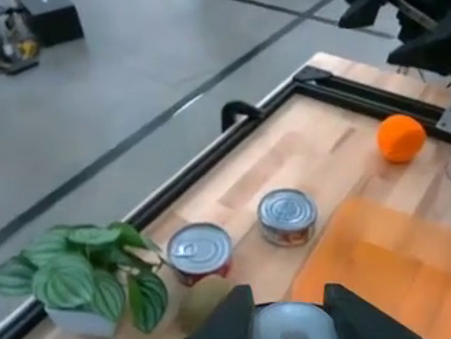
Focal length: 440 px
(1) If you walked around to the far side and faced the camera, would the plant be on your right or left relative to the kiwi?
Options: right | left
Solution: right
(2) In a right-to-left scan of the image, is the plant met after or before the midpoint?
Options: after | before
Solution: after
